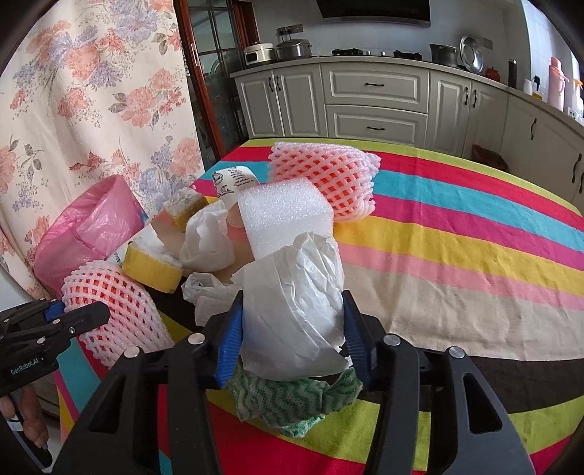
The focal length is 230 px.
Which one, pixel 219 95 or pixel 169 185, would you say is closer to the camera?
pixel 169 185

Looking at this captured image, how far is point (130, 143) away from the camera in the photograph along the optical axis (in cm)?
41.8

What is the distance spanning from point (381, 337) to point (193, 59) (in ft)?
6.67

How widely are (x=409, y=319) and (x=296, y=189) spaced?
131 millimetres

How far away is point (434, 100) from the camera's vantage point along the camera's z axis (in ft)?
3.38

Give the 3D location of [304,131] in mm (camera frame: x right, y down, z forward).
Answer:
(93, -877, 1656)

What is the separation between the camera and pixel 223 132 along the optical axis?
1899 mm

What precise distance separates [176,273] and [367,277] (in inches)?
6.39

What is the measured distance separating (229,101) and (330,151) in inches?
85.62

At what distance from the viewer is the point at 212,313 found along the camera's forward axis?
0.478 ft

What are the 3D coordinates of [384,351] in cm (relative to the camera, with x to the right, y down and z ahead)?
(3.4, 4.1, 7.1)

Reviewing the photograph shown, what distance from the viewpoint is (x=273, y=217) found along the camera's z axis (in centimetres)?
14.5

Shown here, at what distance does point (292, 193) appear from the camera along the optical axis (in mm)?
164

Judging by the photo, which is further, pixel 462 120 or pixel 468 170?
pixel 462 120

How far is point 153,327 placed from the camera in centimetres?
13.8

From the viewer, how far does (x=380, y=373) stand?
0.07 m

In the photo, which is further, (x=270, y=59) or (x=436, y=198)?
(x=270, y=59)
